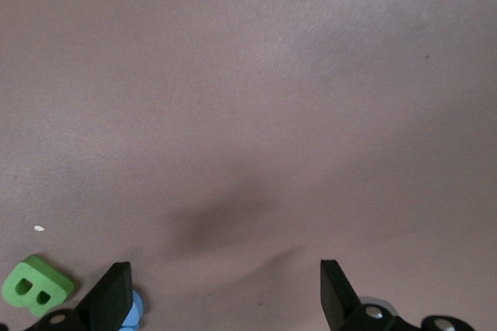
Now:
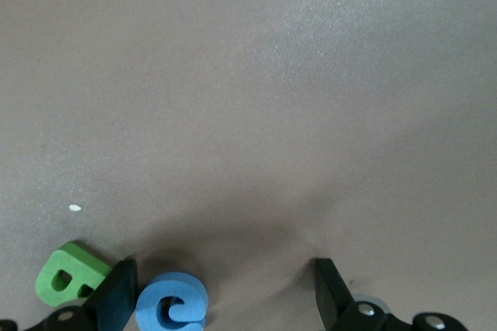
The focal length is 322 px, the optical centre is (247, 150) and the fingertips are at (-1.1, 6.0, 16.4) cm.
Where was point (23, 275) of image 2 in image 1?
out of view
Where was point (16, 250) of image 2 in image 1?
out of view
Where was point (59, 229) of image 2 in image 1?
[24, 245]
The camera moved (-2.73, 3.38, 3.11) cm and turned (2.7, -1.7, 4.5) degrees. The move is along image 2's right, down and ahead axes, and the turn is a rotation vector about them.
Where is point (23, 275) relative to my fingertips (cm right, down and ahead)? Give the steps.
Same point in image 1: out of view, so can't triangulate
Depth by eye ~ 14.8 cm
Right of the camera = (x - centre x) * depth / focal length = (23 - 247) * 14.8 / 322 = -10.3 cm
Down from the camera = (y - centre y) * depth / focal length = (275 - 150) * 14.8 / 322 = 5.7 cm
Offset = (right, down, depth) - fingertips = (-10.3, 5.7, 14.8) - (-1.1, 6.0, 16.4) = (-9.2, -0.3, -1.6) cm
Would the fingertips close on that exact spot? no
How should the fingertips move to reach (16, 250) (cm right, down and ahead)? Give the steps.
Same point in image 1: out of view, so can't triangulate
Depth by eye ~ 14.7 cm
Right of the camera ~ -10.7 cm
Down from the camera ~ 4.6 cm
Offset = (right, down, depth) - fingertips = (-10.7, 4.6, 14.7) - (-1.1, 6.0, 16.4) = (-9.6, -1.4, -1.7) cm
Would the fingertips close on that exact spot? no
